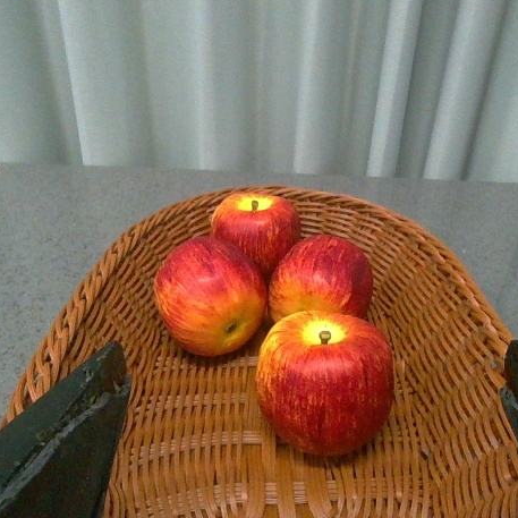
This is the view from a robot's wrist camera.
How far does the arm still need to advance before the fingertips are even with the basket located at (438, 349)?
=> The basket located at (438, 349) is 0.127 metres ahead.
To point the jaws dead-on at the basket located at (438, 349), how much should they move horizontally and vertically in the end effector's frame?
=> The move is 0.093 metres to the right and 0.120 metres down.
